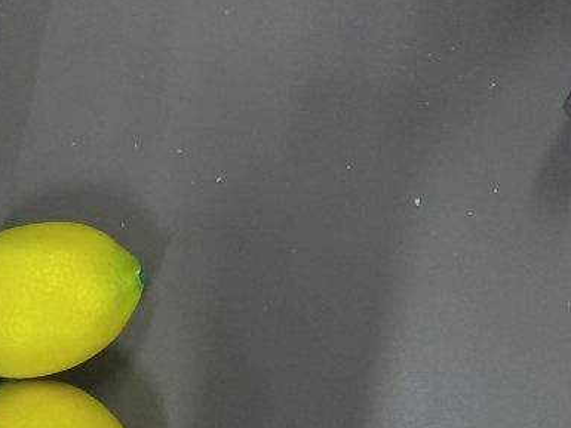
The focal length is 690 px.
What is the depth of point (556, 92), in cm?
32.2
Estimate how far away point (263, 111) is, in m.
0.337
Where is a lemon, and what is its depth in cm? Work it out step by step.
Pixel: (37, 296)
Endpoints: (25, 225), (54, 370)
Size in the image = √((54 - 25)² + (370 - 225)²) = 148 px
Actual size ≈ 6.4 cm
Depth = focal length · actual size / size in the image = 690 · 6.4 / 148 = 29.8 cm
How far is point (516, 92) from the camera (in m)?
0.324
